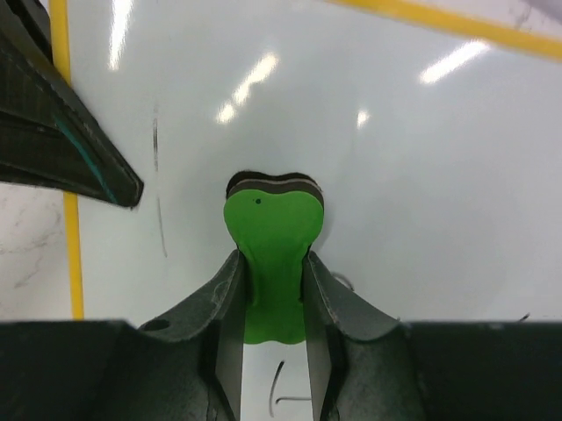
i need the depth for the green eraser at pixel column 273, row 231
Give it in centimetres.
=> 12.9 centimetres
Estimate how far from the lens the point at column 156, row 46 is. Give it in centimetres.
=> 12.6 centimetres
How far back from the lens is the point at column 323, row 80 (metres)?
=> 0.124 metres
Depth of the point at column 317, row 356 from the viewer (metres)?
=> 0.088 metres
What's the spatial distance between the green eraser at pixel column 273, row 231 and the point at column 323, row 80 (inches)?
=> 2.3 inches
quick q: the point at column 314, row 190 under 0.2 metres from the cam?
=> yes
